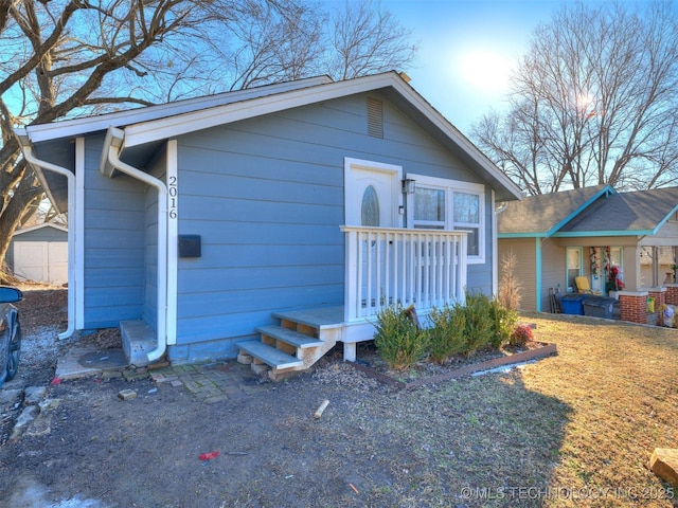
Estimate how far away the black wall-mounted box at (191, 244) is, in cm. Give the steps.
Edge pixels: (177, 246), (201, 246)
Actual size ≈ 25.7 cm
Size in the image = 201 - 177 = 24 px
Focal length ≈ 390 px
Depth = focal length · actual size / size in the image = 390 · 25.7 / 24 = 417.6 cm
